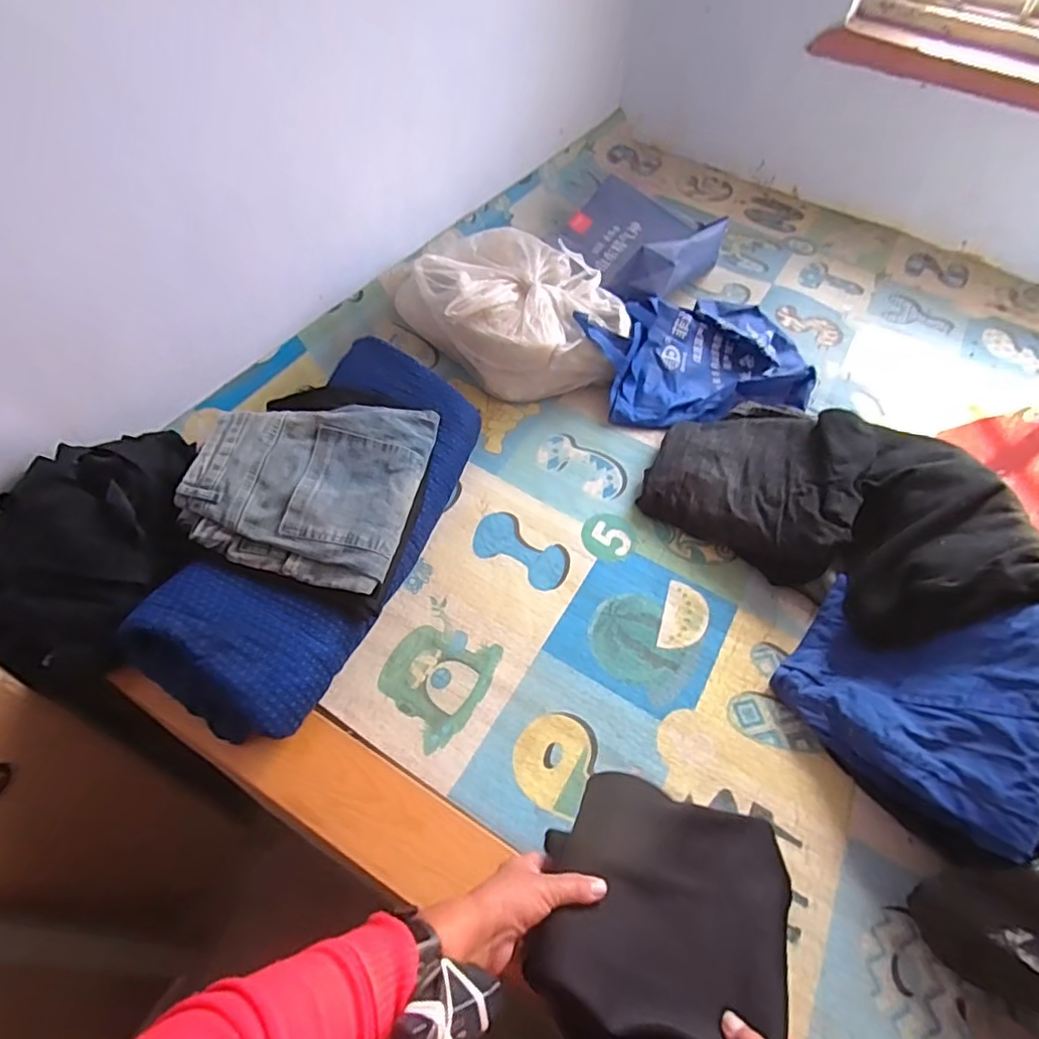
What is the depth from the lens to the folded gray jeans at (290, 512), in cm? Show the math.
Edges: (175, 500), (415, 500)
Physical size parallel to the image plane ≈ 28.8 cm
Apparent size = 415 - 175 = 240 px
Focal length ≈ 600 px
Depth = focal length * physical size / apparent size = 600 * 28.8 / 240 = 72.0 cm
